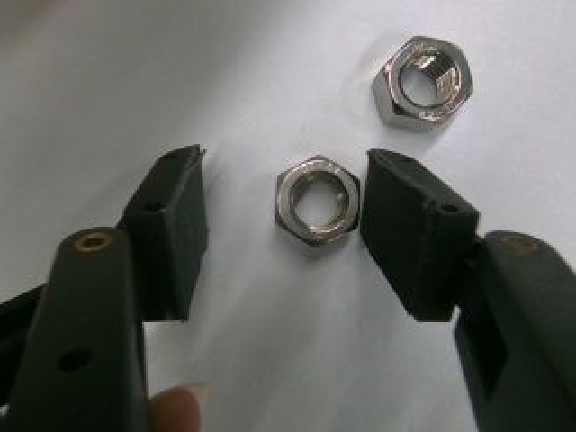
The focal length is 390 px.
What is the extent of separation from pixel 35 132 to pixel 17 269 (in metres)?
0.040

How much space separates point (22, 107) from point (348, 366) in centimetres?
11.8

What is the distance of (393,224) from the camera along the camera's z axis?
0.085 metres

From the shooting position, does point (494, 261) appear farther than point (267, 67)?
No

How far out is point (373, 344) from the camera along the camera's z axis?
4.32 inches

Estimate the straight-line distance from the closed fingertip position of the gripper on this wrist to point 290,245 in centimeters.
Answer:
1.3

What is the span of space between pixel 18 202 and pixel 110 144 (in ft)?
0.103

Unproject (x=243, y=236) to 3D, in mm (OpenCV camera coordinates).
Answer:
(-12, 6, 109)

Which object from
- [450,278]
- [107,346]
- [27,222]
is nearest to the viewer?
[107,346]

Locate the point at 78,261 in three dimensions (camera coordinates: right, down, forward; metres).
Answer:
(-0.034, 0.007, 0.060)

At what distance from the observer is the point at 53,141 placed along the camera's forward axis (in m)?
0.107

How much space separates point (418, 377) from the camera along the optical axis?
0.110 metres

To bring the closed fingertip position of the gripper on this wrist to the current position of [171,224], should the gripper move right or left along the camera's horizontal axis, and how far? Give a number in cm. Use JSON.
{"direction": "left", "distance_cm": 1.8}

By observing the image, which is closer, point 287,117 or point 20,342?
point 20,342

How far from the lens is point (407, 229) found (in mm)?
79

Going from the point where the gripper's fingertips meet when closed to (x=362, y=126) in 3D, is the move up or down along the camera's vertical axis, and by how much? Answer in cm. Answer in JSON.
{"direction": "up", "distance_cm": 2.0}

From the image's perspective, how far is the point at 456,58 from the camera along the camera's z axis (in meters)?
0.099

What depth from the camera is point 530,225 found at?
11.2 cm

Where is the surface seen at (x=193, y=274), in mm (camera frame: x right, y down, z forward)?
(-21, 13, 84)

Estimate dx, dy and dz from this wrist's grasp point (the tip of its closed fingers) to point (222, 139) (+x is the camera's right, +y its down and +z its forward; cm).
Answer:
(-1.6, -1.7, 0.1)

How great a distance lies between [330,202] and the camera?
110mm

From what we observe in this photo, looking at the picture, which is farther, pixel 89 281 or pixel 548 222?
pixel 548 222

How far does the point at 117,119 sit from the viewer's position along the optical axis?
0.108 metres

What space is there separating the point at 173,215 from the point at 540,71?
10.8 centimetres

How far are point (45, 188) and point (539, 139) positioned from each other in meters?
0.139

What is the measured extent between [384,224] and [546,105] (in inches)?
2.51

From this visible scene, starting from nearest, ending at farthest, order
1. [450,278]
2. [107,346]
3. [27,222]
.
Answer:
[107,346]
[450,278]
[27,222]
